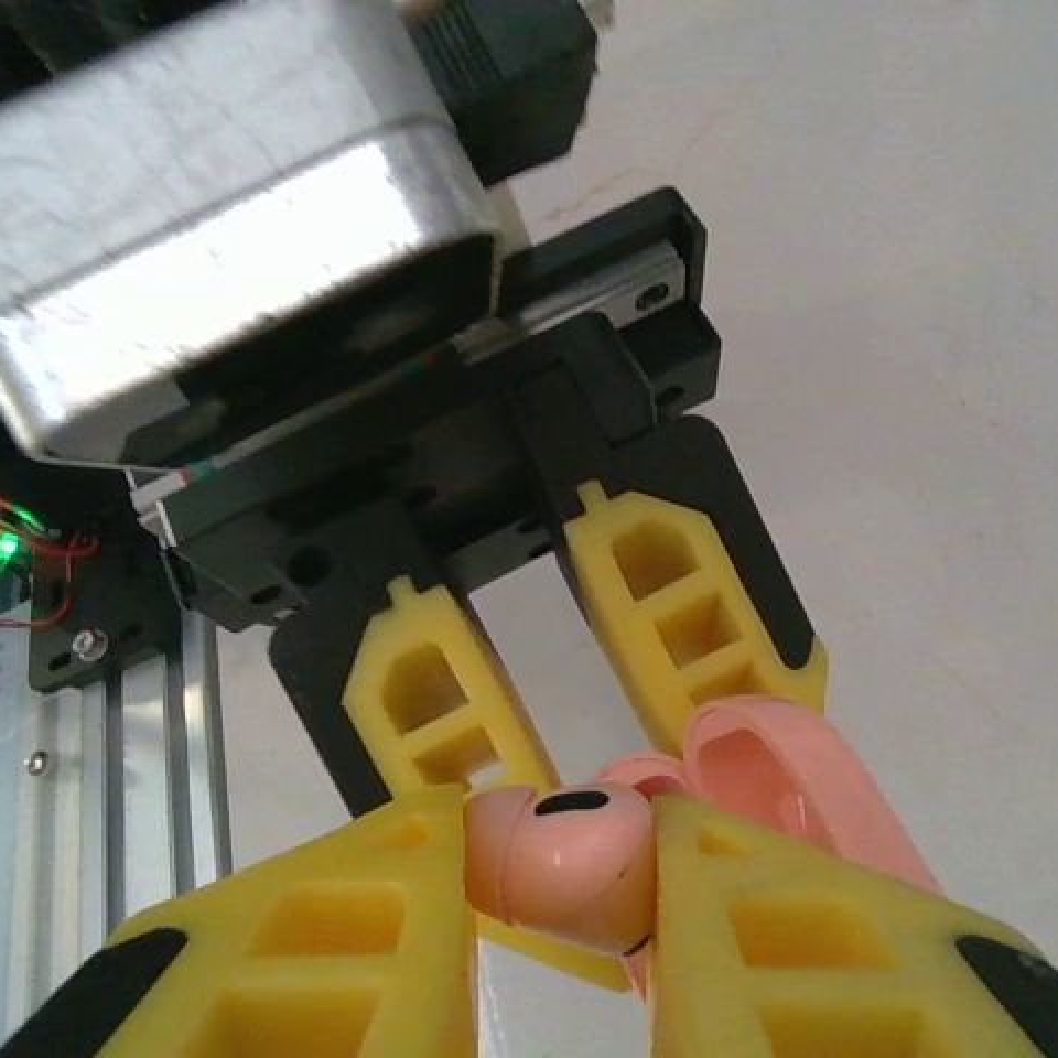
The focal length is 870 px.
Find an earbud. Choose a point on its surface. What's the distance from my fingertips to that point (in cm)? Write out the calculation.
Where the fingertips would meet: pixel (568, 838), depth ≈ 9.4 cm
Earbud: pixel (563, 865), depth ≈ 7.8 cm
Forward = object depth − fingertip depth = 7.8 − 9.4 = -1.6 cm
Right of the fingertips ≈ -0.1 cm
Down from the fingertips ≈ -0.3 cm
Distance = √(forward² + right² + down²) = √((-1.6)² + (-0.1)² + (-0.3)²) = 1.6 cm
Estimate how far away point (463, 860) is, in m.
0.077
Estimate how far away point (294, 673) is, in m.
0.118
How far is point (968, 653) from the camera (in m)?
0.264
